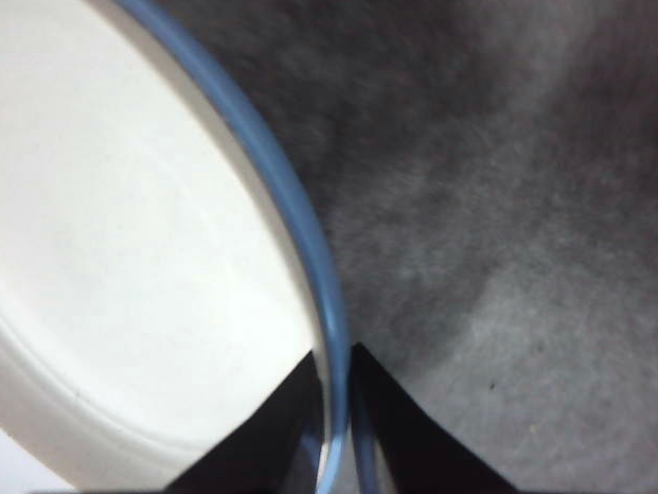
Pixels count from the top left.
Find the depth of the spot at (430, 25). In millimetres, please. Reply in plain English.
The spot at (430, 25) appears at a camera distance of 127 millimetres.

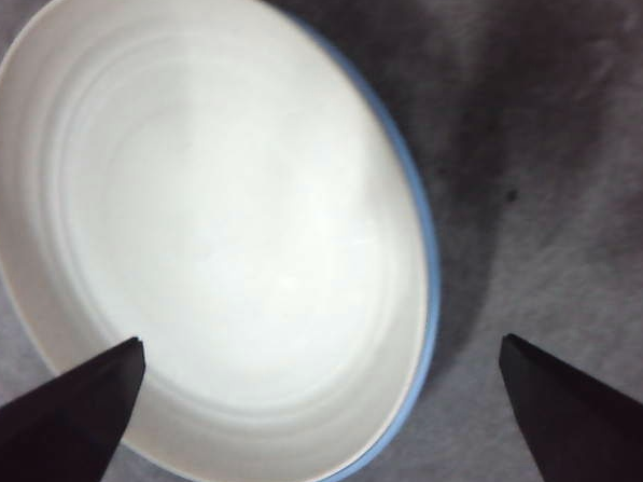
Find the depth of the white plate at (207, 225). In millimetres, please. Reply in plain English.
The white plate at (207, 225) appears at a camera distance of 212 millimetres.

